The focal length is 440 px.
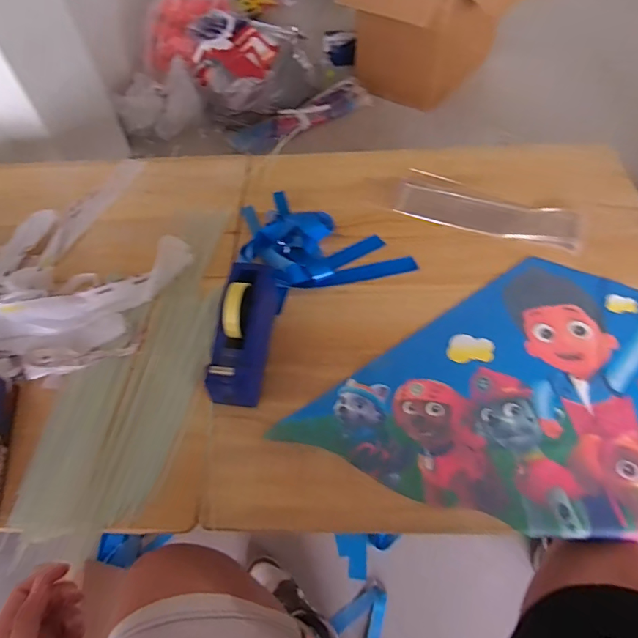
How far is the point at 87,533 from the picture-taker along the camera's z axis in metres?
0.554

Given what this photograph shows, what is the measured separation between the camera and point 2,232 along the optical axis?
2.678 feet

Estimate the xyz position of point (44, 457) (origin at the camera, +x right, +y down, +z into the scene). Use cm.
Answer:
(-37.8, 19.0, 59.8)

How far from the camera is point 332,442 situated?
0.618 metres

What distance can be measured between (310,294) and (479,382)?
0.985ft

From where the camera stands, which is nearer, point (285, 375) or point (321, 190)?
point (285, 375)

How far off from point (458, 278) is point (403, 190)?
0.243 m

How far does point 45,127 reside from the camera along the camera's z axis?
1.374m

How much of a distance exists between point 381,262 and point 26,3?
4.564 feet

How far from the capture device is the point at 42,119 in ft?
4.426

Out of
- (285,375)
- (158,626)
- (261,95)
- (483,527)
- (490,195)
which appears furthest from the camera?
(261,95)

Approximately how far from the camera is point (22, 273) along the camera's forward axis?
2.437 feet

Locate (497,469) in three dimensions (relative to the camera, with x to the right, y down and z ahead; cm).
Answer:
(23.4, 19.8, 59.8)

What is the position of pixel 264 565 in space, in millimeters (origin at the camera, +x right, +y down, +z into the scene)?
(-115, 517, 943)

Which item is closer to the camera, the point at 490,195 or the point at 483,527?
the point at 483,527

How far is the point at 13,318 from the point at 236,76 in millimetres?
1386

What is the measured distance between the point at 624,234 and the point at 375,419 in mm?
583

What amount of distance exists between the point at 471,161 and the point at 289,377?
59.3 centimetres

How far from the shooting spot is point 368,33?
183.2 centimetres

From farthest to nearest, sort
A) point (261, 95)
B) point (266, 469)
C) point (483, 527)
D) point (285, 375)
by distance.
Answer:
point (261, 95) > point (285, 375) > point (266, 469) > point (483, 527)

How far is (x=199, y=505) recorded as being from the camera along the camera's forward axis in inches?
22.61

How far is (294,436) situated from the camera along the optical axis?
618mm

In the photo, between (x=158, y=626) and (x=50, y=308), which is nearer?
(x=158, y=626)
